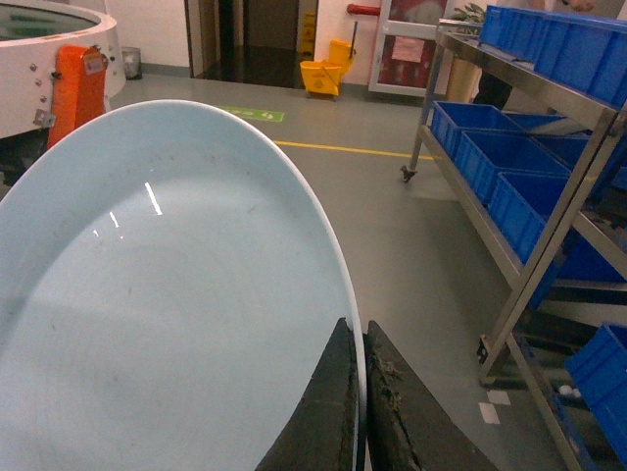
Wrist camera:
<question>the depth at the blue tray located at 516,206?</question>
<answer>About 51.2 in</answer>
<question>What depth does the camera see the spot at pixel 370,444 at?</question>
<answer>About 3.3 in</answer>
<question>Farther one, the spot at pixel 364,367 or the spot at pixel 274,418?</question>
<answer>The spot at pixel 274,418</answer>
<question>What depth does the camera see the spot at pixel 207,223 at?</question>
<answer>About 5.4 in</answer>
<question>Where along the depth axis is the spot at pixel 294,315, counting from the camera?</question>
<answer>About 4.5 in</answer>
